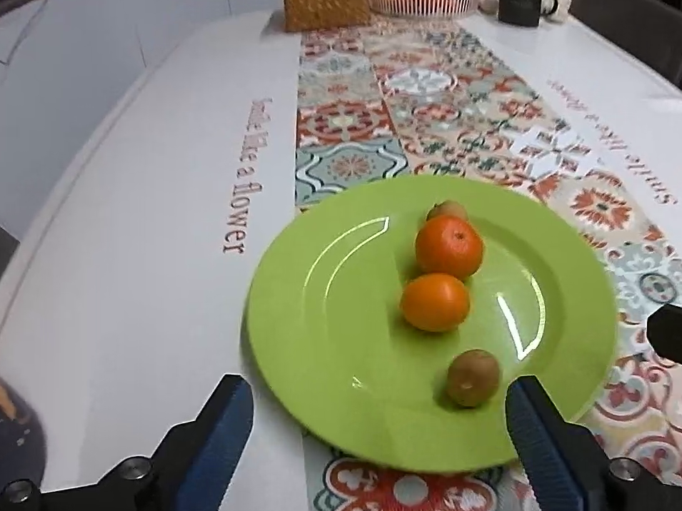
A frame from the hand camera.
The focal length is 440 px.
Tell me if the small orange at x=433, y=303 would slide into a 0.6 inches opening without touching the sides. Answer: no
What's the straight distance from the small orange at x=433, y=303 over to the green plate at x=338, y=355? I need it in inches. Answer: 2.3 inches
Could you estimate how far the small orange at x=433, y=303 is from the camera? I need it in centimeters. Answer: 23.1 centimeters
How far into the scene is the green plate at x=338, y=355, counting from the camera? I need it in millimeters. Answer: 235 millimeters
